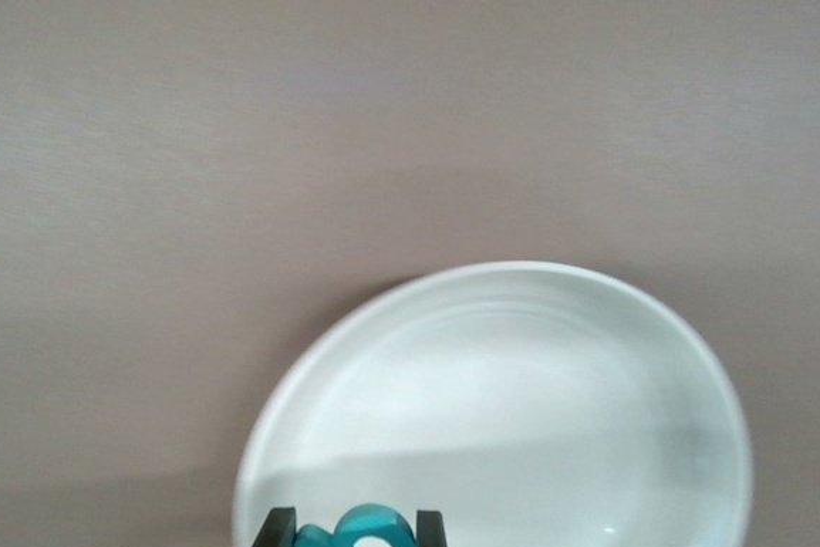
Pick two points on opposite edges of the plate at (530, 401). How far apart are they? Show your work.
Physical size: about 18.8 cm
Edges: (281, 381), (750, 493)
Size in the image = sqrt((750 - 281)^2 + (493 - 381)^2) = 482 px
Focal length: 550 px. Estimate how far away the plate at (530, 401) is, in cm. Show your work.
Depth = focal length * physical size / size in the image = 550 * 18.8 / 482 = 21.5 cm
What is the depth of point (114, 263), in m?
0.201
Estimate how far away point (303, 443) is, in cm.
21.0
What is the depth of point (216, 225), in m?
0.201
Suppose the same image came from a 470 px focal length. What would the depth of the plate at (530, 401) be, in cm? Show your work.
Depth = focal length * physical size / size in the image = 470 * 18.8 / 482 = 18.3 cm
